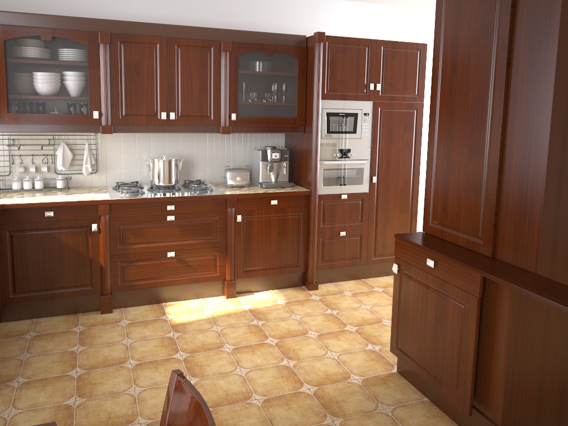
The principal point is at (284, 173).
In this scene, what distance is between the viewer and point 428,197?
263 cm

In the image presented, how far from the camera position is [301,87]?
3919 millimetres

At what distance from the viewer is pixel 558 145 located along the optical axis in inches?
77.7

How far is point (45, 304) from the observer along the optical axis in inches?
132

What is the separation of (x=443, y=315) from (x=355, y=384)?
674 millimetres

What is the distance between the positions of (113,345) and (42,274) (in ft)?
2.46

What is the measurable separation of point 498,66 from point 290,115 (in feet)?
6.50

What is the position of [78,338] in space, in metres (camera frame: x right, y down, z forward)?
(-1.29, 1.03, 3.07)

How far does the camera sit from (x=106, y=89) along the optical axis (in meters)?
3.37

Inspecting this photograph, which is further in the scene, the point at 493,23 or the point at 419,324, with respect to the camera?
the point at 419,324

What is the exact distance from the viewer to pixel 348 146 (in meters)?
4.02

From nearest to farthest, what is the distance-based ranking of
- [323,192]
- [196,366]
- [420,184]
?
1. [196,366]
2. [323,192]
3. [420,184]

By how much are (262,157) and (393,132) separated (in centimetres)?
113

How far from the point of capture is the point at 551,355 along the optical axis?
212 cm

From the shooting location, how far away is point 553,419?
7.14 feet

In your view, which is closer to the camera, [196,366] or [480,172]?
[480,172]

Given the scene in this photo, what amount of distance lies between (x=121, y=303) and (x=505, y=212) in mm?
2657

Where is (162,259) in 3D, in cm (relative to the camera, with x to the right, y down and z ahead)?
(-89, 62, 358)

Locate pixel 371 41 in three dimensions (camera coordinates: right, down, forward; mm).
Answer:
(706, -1066, 3963)

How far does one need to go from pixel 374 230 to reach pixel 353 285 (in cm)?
51

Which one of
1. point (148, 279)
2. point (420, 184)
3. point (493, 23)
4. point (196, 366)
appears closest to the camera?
point (493, 23)

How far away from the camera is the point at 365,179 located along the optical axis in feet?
13.5

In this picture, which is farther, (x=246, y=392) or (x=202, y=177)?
(x=202, y=177)
